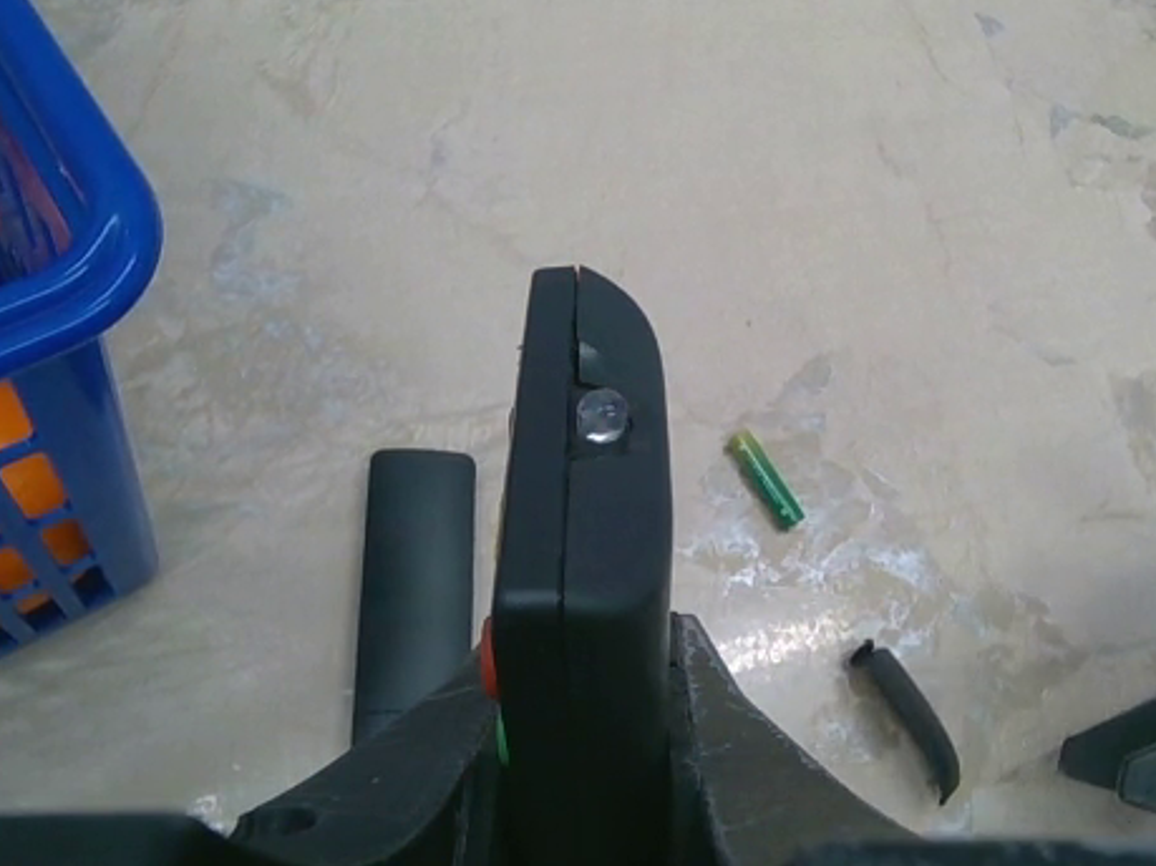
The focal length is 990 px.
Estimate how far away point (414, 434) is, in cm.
37.0
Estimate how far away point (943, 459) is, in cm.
42.7
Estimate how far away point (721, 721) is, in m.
0.10
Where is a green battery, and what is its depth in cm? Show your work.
Position in the image: (744, 446)
Opposite edges: (736, 436), (795, 524)
Size in the image = sqrt((795 - 736)^2 + (524 - 436)^2) = 106 px
Real size ≈ 4.2 cm
Distance from the camera = focal length * real size / size in the image = 990 * 4.2 / 106 = 39.2 cm
